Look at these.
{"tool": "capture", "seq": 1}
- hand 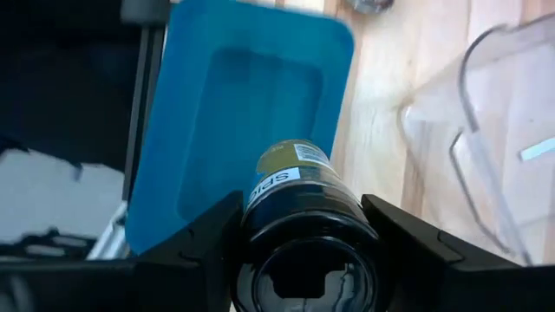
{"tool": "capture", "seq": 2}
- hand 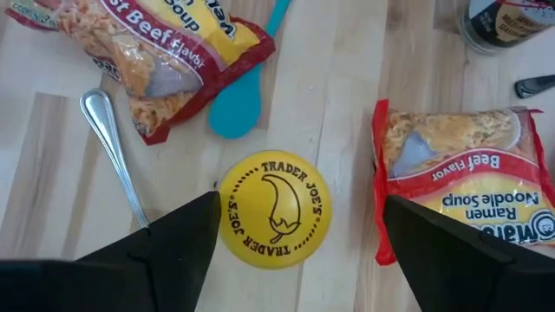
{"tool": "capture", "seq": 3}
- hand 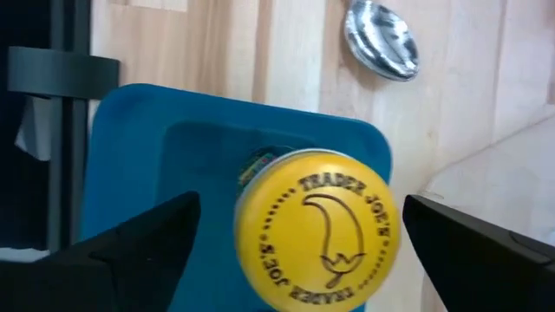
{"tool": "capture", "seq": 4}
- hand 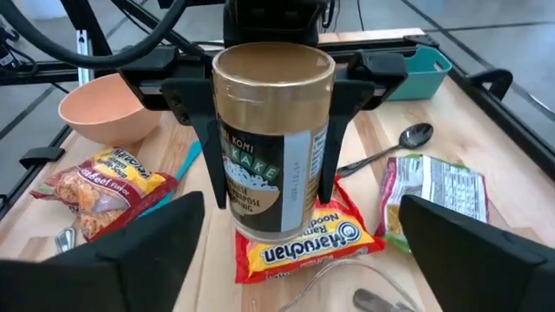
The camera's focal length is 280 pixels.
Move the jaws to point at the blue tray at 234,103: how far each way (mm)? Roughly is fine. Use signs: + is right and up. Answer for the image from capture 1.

(-50, 11)

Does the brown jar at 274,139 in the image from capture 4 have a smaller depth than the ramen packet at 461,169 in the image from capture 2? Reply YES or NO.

YES.

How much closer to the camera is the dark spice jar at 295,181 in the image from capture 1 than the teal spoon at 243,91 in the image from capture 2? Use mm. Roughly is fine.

127

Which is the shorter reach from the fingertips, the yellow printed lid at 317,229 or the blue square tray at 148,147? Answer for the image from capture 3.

yellow printed lid

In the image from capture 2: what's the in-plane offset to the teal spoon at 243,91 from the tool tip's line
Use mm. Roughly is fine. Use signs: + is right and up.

(-38, 26)

